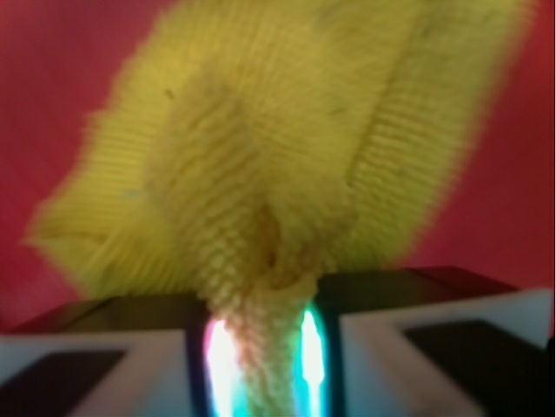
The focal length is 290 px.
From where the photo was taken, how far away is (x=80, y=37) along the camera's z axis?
68mm

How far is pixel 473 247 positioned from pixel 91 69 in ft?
0.402

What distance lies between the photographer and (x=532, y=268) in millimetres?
88

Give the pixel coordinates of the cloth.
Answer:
[287,148]

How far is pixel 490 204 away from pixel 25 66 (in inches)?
5.49

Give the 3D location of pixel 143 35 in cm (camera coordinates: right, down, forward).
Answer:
(-3.0, -4.4, 6.7)

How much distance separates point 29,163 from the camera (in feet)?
0.256

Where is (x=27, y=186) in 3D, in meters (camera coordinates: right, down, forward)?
(-0.070, -0.008, 0.080)

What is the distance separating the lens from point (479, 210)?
0.279ft

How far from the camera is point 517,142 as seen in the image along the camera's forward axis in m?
0.080

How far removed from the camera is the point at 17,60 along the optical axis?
0.068 meters

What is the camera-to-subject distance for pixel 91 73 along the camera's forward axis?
0.233 ft

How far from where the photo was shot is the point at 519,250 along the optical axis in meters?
0.087

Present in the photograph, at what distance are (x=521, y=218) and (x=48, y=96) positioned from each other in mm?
146
